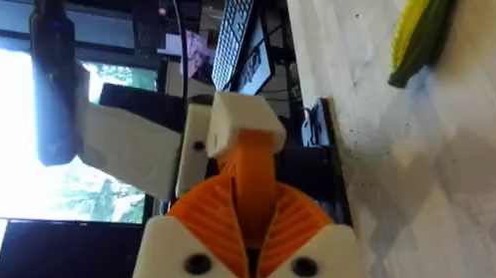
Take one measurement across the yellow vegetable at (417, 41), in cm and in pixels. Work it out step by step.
True size ≈ 3.2 cm
Endpoints: (395, 34), (435, 47)
Size in the image = √((435 − 395)² + (47 − 34)²) = 42 px
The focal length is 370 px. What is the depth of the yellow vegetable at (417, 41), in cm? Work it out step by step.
Depth = focal length × true size / size in the image = 370 × 3.2 / 42 = 28.2 cm
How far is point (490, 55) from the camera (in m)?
0.243
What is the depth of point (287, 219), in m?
0.170
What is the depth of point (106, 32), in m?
2.968
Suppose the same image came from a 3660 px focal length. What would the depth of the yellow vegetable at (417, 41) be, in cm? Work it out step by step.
Depth = focal length × true size / size in the image = 3660 × 3.2 / 42 = 278.9 cm
